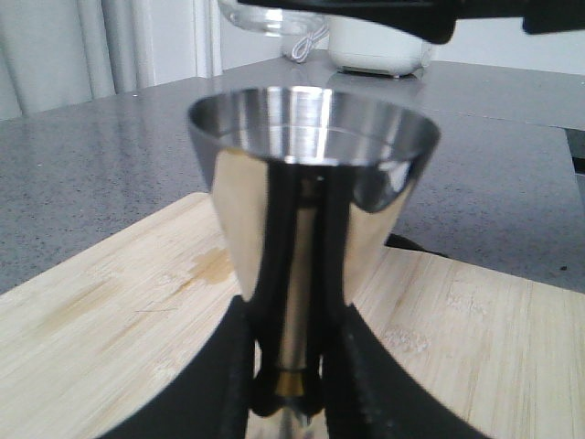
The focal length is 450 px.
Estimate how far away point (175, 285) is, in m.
0.240
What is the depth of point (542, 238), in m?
0.341
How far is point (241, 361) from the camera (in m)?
0.079
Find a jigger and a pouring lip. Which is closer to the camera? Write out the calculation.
Jigger: at (312, 169), depth: about 6.4 cm
Pouring lip: at (427, 141), depth: about 9.6 cm
Comparison: 6.4 < 9.6
Closer to the camera: jigger
